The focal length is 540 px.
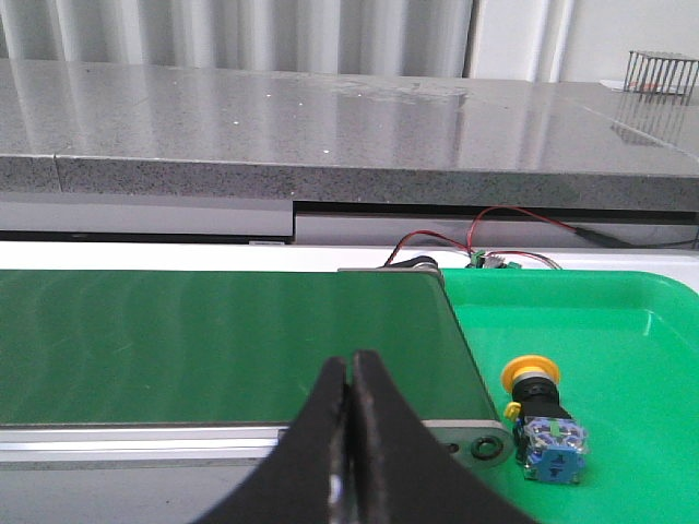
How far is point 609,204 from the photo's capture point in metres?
0.56

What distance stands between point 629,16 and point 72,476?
1.21m

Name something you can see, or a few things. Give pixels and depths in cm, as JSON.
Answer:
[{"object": "green tray", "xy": [623, 350], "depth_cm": 43.2}]

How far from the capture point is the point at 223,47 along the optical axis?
1075 millimetres

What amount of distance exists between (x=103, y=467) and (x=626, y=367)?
0.36 meters

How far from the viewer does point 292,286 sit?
1.225 feet

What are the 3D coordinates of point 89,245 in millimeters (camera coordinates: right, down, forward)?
(-267, -4, 562)

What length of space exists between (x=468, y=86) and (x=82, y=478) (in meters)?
0.92

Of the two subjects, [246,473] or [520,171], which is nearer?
[246,473]

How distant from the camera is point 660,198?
0.56 m

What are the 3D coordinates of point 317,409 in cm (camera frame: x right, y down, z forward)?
(-0.5, 2.6, 8.8)

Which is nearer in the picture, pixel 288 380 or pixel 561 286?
pixel 288 380

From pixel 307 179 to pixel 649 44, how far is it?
3.038 ft

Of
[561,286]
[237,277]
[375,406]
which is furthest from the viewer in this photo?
[561,286]

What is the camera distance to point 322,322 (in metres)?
0.34

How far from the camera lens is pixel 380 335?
0.33 m

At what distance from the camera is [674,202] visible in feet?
1.86

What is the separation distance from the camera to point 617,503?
0.995ft
